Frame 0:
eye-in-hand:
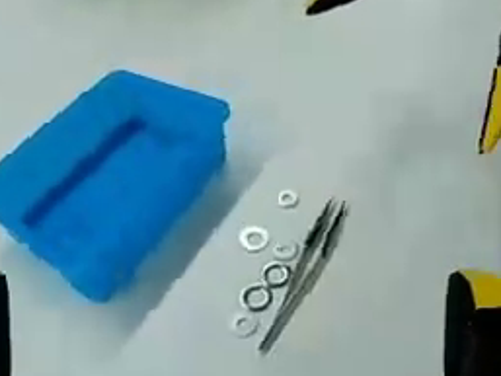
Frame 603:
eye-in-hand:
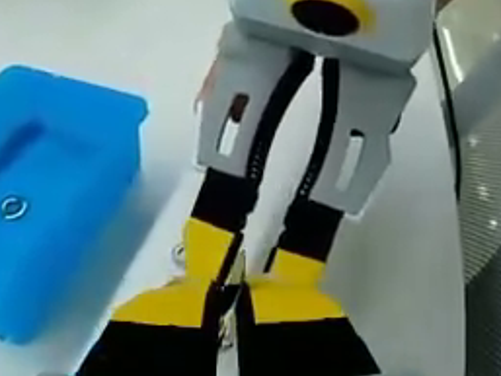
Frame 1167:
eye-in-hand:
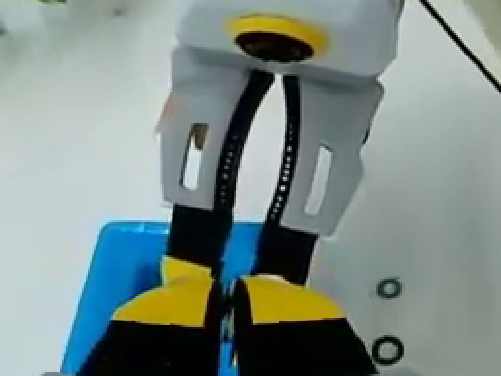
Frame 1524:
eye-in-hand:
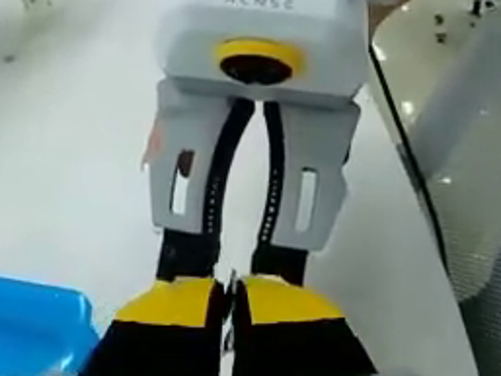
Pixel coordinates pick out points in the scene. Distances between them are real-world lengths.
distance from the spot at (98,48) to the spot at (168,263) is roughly 18.3 inches
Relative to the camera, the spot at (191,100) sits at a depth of 6.6 inches.
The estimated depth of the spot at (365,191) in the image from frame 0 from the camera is 12.0 inches.
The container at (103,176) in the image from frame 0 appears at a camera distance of 12.8 inches.
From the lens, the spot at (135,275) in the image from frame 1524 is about 10.9 inches away.
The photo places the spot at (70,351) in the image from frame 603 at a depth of 7.4 inches.
